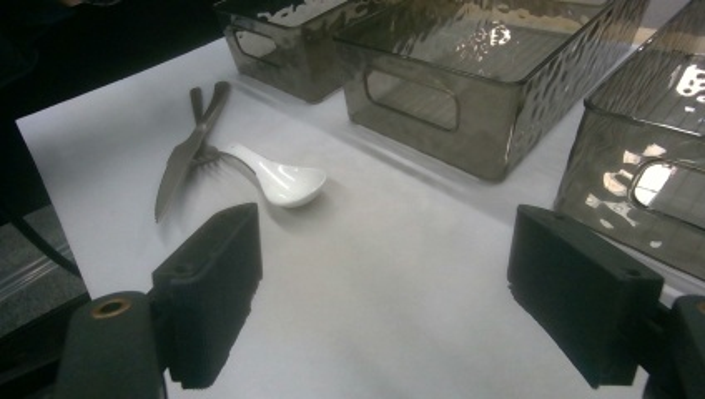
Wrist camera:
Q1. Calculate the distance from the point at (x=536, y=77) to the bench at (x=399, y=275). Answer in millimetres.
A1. 139 millimetres

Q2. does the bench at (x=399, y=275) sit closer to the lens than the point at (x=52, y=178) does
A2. yes

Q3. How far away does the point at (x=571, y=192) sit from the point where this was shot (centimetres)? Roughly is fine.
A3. 21 centimetres

